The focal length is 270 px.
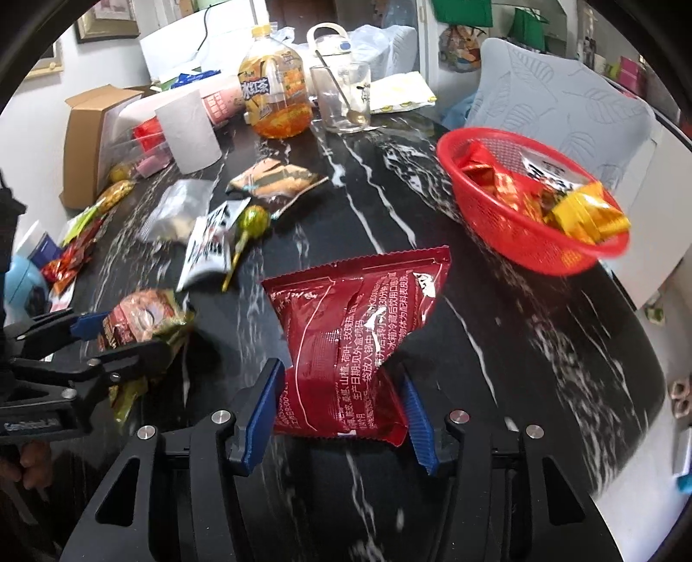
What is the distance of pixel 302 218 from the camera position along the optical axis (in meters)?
0.224

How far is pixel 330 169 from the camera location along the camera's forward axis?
0.894 ft

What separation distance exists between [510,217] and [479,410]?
106 millimetres

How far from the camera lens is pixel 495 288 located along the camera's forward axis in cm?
16.1

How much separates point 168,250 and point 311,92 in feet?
1.070

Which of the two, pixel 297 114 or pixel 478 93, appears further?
pixel 478 93

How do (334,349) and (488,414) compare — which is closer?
(334,349)

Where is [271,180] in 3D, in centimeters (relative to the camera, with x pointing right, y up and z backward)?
(-6.5, 10.9, -23.1)

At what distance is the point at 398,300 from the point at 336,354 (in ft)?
0.099

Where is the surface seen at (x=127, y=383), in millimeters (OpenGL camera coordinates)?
(-113, -47, -102)

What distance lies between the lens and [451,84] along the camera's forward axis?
4.508 ft

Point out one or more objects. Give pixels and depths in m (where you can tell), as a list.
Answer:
- red plastic basket (519, 250): 0.145 m
- paper roll (190, 129): 0.284 m
- pale chair (553, 100)
- brown packet (143, 315): 0.126 m
- clear bag (172, 212)
- dark red packet (358, 320): 0.091 m

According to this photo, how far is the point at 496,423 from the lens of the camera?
11.2 centimetres

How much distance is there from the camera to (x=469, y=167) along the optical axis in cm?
18.5

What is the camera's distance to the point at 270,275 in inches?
7.44

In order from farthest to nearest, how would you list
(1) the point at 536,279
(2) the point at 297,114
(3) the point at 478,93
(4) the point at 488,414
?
(3) the point at 478,93 > (2) the point at 297,114 > (1) the point at 536,279 > (4) the point at 488,414

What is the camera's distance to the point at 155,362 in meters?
0.113

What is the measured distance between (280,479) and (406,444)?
0.217 feet
